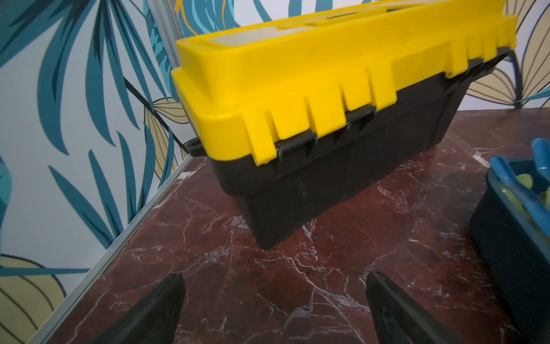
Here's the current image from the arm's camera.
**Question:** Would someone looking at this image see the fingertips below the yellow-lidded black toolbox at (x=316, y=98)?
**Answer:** yes

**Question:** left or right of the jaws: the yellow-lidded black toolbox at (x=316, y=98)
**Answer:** right

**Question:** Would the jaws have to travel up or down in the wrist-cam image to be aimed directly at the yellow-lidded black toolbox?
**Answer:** up

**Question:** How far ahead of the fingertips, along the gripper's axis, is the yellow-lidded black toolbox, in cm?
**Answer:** about 6.3 centimeters

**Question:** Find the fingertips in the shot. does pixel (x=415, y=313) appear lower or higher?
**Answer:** lower

